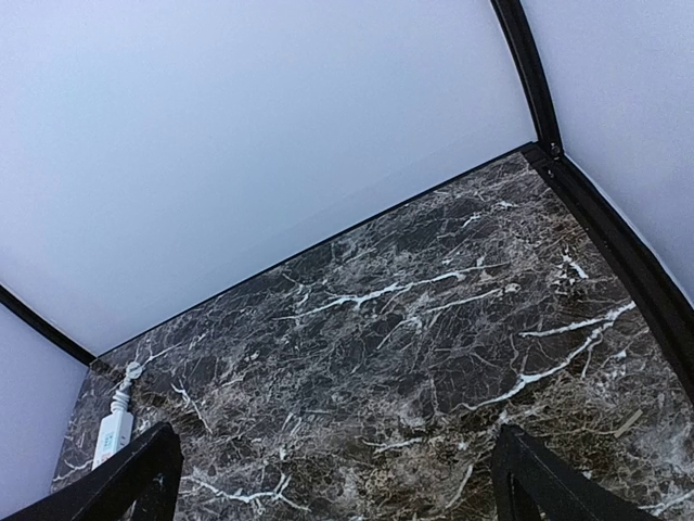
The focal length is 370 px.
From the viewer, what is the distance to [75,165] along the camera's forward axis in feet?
1.657

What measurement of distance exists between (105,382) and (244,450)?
53.3cm

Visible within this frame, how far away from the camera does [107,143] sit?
0.488 metres

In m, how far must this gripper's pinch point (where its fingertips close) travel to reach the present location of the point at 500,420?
0.245

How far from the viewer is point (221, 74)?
436 millimetres

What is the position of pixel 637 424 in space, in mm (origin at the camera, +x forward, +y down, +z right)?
(204, 127, 233)

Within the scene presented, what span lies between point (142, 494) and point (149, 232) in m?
0.616

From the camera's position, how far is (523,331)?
0.319 metres

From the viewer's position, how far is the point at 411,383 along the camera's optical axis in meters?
0.351

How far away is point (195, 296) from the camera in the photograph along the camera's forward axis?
2.358 ft

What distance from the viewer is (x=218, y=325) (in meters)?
0.608

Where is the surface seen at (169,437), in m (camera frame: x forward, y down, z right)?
(0.088, 0.049, -0.046)

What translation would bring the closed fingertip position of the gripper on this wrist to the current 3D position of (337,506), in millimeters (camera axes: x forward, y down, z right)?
(206, 179, 0)

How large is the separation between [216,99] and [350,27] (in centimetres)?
20.3

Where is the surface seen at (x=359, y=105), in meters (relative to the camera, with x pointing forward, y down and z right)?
(0.474, -0.211, 0.030)

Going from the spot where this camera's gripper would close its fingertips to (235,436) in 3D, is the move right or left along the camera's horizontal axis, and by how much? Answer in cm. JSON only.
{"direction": "left", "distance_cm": 12.8}

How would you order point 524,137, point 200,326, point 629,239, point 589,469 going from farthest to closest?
point 200,326 → point 524,137 → point 629,239 → point 589,469

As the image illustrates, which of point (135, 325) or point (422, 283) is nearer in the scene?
point (422, 283)

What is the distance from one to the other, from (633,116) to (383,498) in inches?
16.57

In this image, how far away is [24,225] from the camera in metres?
0.578

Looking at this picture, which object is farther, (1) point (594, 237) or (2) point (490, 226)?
(2) point (490, 226)

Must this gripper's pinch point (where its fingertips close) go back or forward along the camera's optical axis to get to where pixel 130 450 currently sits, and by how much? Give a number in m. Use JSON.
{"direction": "back", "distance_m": 0.021}

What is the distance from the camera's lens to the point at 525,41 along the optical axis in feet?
1.246

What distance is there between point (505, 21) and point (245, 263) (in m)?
0.567

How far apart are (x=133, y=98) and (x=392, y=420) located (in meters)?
0.530

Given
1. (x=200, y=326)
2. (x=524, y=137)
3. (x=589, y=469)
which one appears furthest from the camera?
(x=200, y=326)
